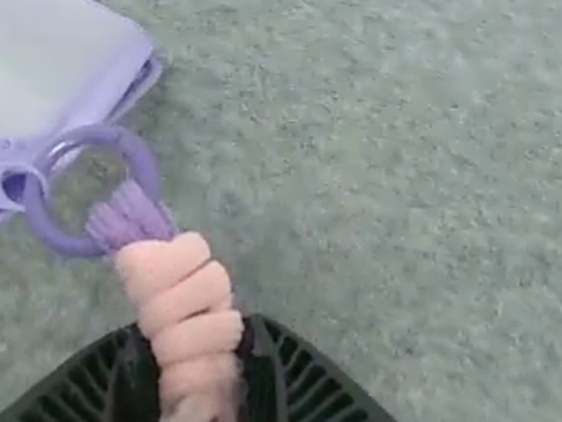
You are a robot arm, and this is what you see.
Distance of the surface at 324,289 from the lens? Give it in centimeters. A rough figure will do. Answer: 32 centimeters
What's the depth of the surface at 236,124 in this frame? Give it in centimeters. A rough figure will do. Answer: 34 centimeters
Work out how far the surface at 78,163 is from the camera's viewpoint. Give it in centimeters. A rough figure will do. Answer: 30 centimeters
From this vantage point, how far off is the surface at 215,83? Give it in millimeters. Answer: 349 millimeters
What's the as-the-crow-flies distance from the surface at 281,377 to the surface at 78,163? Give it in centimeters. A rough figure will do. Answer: 21 centimeters
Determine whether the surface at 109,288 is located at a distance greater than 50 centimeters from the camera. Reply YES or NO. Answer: NO
